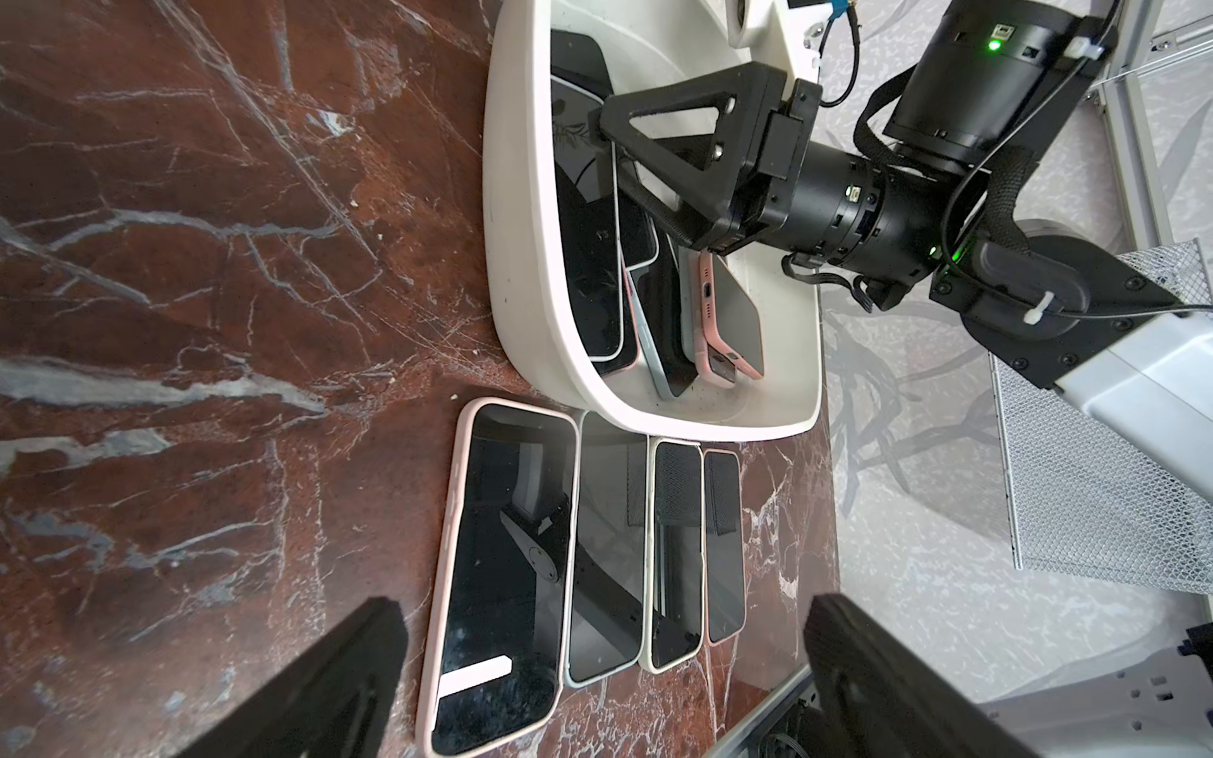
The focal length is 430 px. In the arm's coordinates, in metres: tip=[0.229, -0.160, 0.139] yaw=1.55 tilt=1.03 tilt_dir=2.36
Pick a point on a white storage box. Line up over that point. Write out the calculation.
White storage box: pixel (663, 43)
Going straight down, the gripper lands at: (373, 548)
Gap right in the picture ≈ 0.150 m
Gap up in the picture ≈ 0.321 m
Picture right, in the arm's axes = (cos(yaw), sin(yaw)) = (cos(1.55), sin(1.55)) = (0.021, 1.000)
Picture up, in the arm's axes = (-sin(yaw), cos(yaw)) = (-1.000, 0.021)
Move = gap right · picture right + gap up · picture up = 0.150 · (0.021, 1.000) + 0.321 · (-1.000, 0.021) = (-0.318, 0.157) m
Target = tip + move = (0.229, -0.160) + (-0.318, 0.157) = (-0.089, -0.003) m
Distance to move = √((-0.318)² + 0.157²) = 0.355 m
Lined up to begin with (within 0.02 m)? 0.355 ≥ 0.02, so no
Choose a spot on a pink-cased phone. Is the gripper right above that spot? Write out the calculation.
Pink-cased phone: pixel (714, 314)
Going straight down, the gripper lands at: (373, 548)
Gap right in the picture ≈ 0.208 m
Gap up in the picture ≈ 0.138 m
Picture right, in the arm's axes = (cos(yaw), sin(yaw)) = (cos(1.55), sin(1.55)) = (0.021, 1.000)
Picture up, in the arm's axes = (-sin(yaw), cos(yaw)) = (-1.000, 0.021)
Move = gap right · picture right + gap up · picture up = 0.208 · (0.021, 1.000) + 0.138 · (-1.000, 0.021) = (-0.134, 0.211) m
Target = tip + move = (0.229, -0.160) + (-0.134, 0.211) = (0.095, 0.051) m
Distance to move = √((-0.134)² + 0.211²) = 0.250 m
Lined up (within 0.02 m)? 0.250 ≥ 0.02, so no
